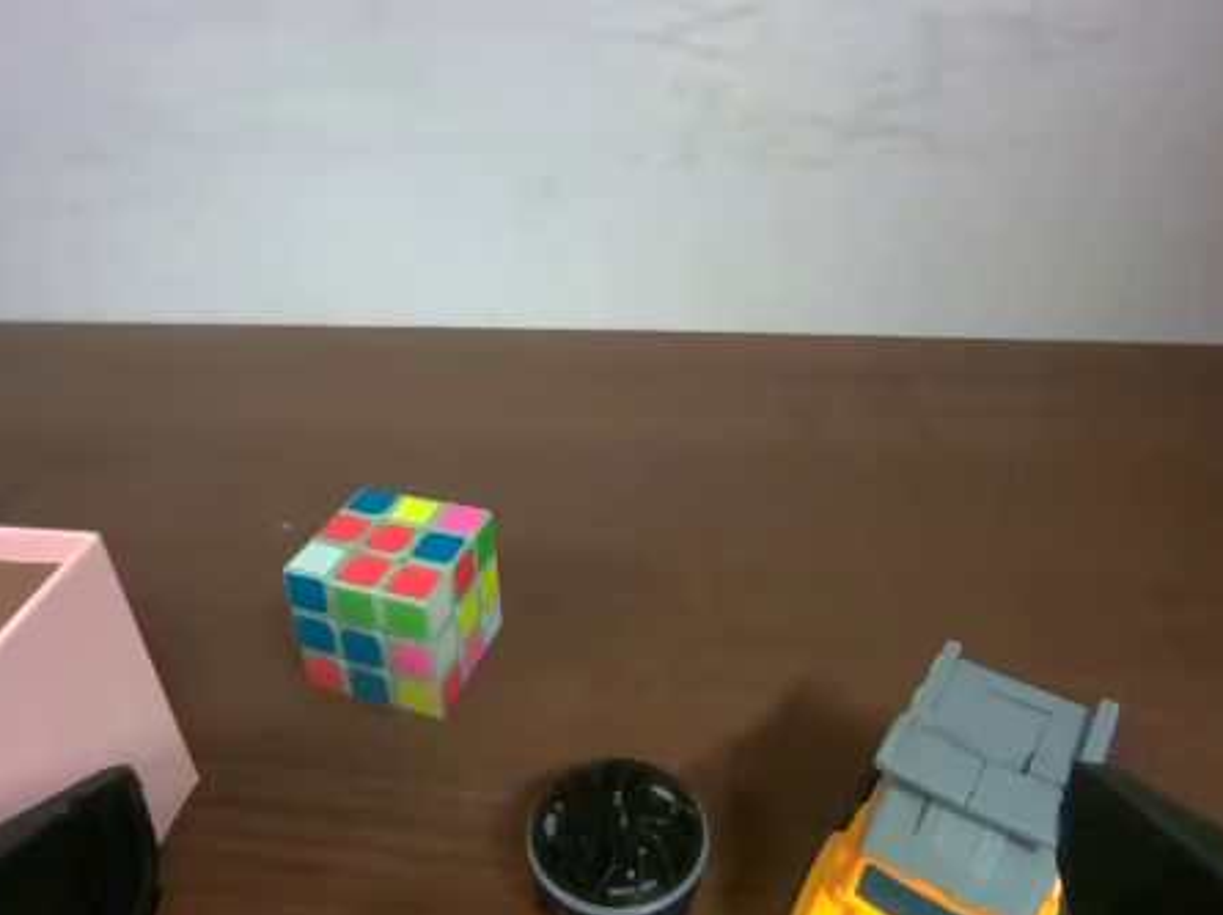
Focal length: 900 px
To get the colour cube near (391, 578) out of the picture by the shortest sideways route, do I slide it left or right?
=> left
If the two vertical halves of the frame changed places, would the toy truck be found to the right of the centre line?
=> no
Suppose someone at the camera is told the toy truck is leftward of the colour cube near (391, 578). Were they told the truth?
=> no
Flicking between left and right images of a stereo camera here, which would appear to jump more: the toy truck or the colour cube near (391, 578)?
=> the toy truck
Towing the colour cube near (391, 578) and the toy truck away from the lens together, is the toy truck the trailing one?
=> yes
